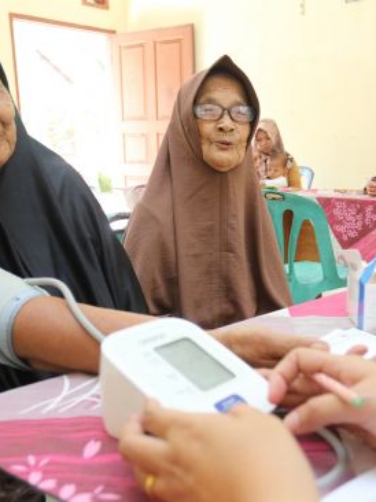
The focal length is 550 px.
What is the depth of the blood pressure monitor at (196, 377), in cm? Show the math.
Edge pixels: (101, 409), (267, 382)
Physical size ≈ 14.9 cm
Size in the image = √((267 - 101)² + (409 - 382)²) = 168 px
Depth = focal length × physical size / size in the image = 550 × 14.9 / 168 = 48.8 cm
